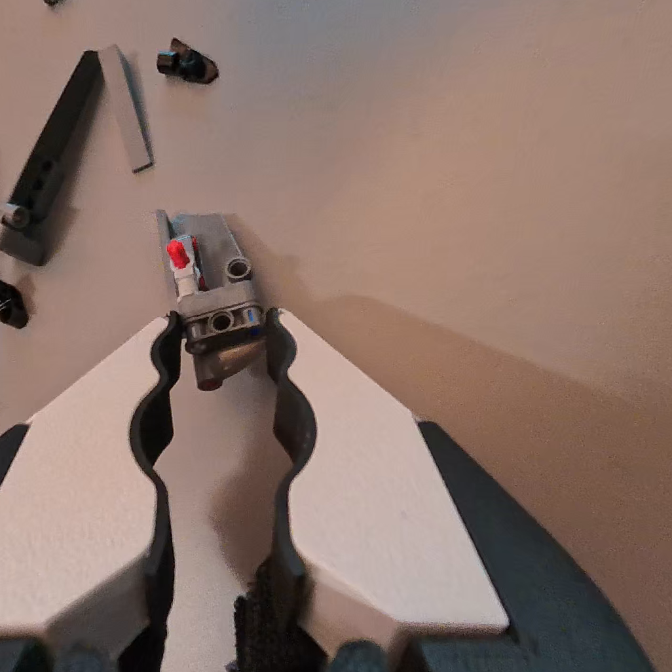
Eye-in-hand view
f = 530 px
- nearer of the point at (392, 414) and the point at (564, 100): The point at (392, 414)
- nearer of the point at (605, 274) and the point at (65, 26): The point at (605, 274)
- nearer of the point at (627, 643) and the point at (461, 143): The point at (627, 643)
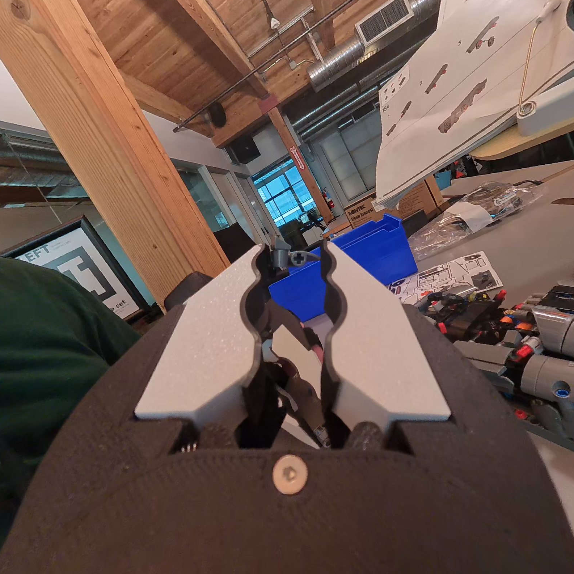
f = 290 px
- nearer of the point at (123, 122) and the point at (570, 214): The point at (570, 214)
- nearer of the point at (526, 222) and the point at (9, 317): The point at (9, 317)
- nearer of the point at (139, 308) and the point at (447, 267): The point at (447, 267)
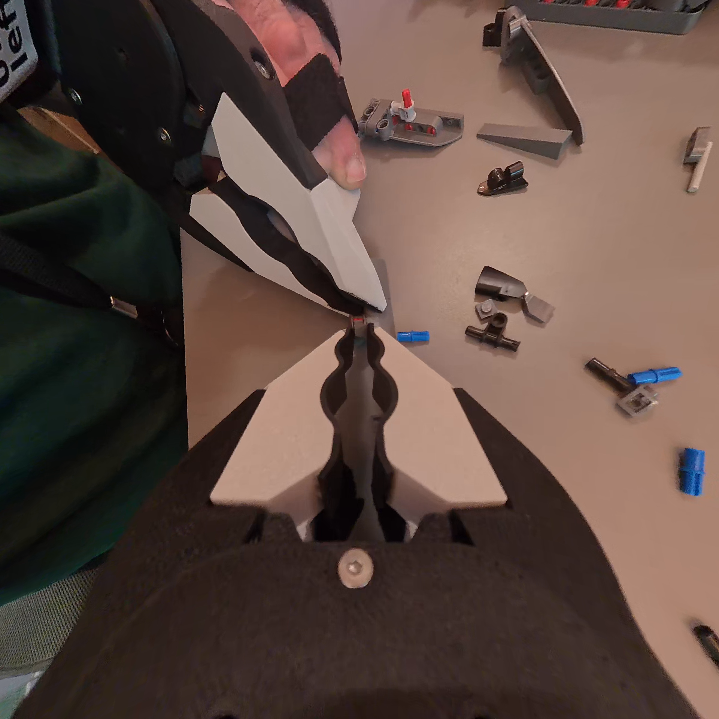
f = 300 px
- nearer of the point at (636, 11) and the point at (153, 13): The point at (153, 13)
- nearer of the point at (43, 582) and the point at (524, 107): The point at (524, 107)
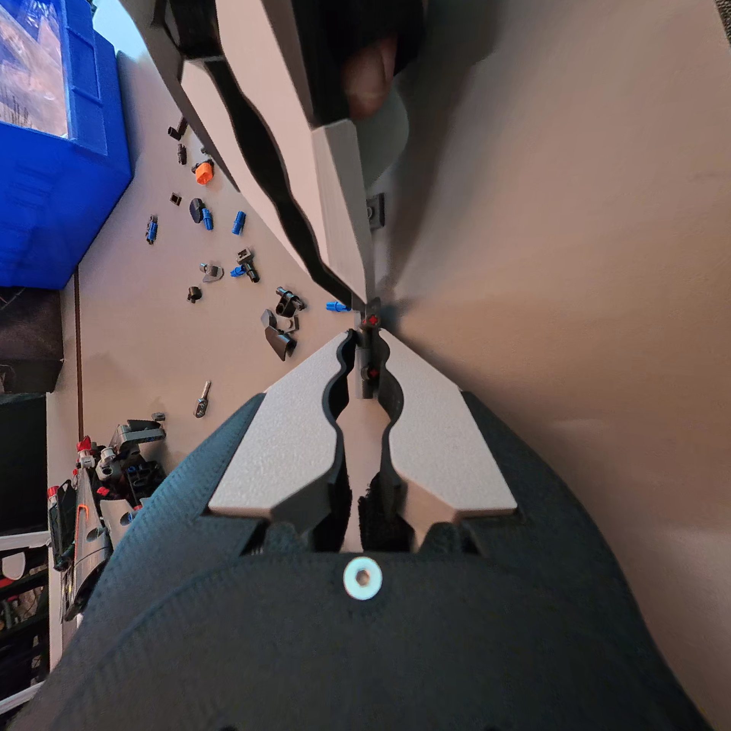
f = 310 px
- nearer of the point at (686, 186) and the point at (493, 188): The point at (686, 186)
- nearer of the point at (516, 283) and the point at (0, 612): The point at (516, 283)
